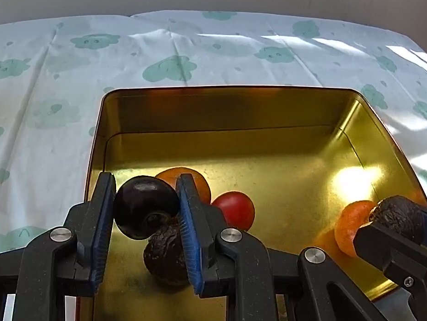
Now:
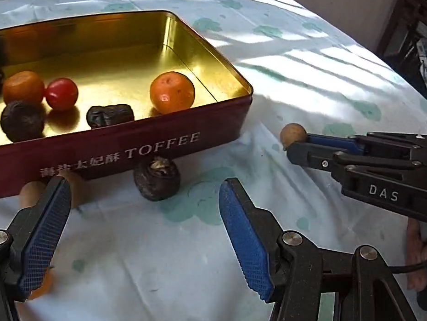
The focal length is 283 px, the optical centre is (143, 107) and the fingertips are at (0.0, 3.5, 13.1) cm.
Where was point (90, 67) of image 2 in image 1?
[248, 154]
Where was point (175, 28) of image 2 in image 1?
[363, 116]
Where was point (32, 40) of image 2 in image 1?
[181, 107]
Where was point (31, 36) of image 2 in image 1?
[181, 102]
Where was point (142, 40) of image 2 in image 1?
[314, 121]
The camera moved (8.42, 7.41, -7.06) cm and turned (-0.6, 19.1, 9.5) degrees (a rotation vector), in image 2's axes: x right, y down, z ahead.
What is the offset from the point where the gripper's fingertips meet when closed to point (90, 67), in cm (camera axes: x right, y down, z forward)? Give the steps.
Match in image 1: (248, 154)
Lens distortion: too large to triangulate
Estimated depth ≈ 31.2 cm
Right of the camera ≈ -6.0 cm
Down from the camera ≈ -4.4 cm
Offset = (right, down, depth) - fingertips = (-6.0, -4.4, 31.2) - (0.0, 3.5, 13.1) = (-6.0, -7.9, 18.1) cm
Between the fingers? no
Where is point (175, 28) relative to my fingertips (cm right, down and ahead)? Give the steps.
Match in image 1: (363, 116)
Lens distortion: too large to triangulate
Estimated depth ≈ 32.9 cm
Right of the camera ≈ 3.8 cm
Down from the camera ≈ -9.5 cm
Offset = (right, down, depth) - fingertips = (3.8, -9.5, 32.9) - (0.0, 3.5, 13.1) = (3.8, -13.0, 19.8) cm
Between the fingers? no
